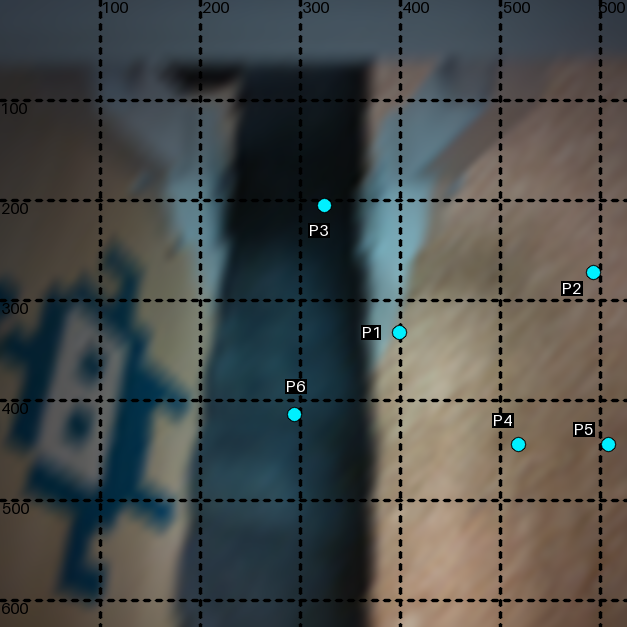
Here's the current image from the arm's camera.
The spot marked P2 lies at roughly 29 centimetres from the camera.
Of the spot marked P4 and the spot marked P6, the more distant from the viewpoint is the spot marked P4.
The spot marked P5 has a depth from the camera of 26 centimetres.
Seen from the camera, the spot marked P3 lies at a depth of 16 centimetres.
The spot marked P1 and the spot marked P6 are 18 centimetres apart.
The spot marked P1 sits 31 centimetres from the camera.
